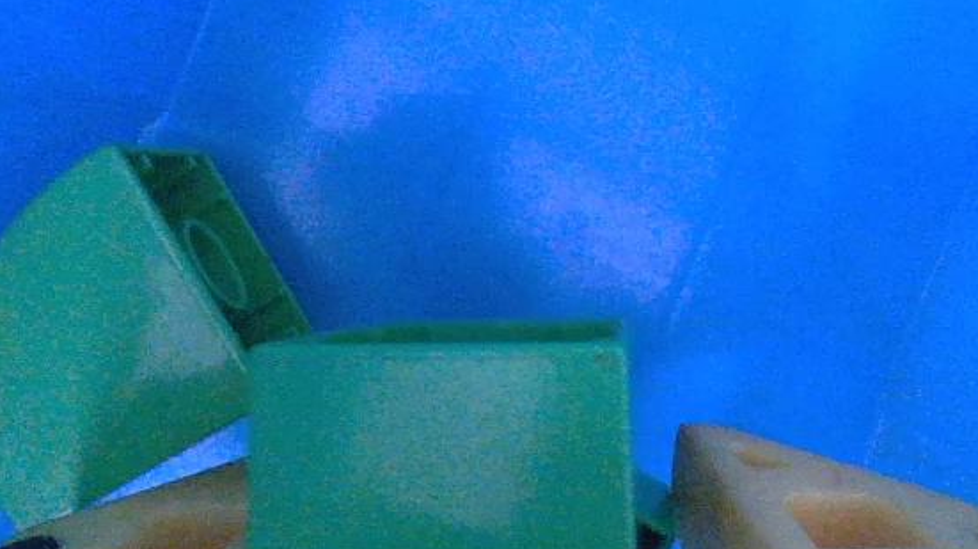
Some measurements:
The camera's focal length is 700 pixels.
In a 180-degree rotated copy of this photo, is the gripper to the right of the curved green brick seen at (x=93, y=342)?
no

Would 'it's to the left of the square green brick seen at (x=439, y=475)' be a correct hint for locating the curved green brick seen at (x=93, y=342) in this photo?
yes

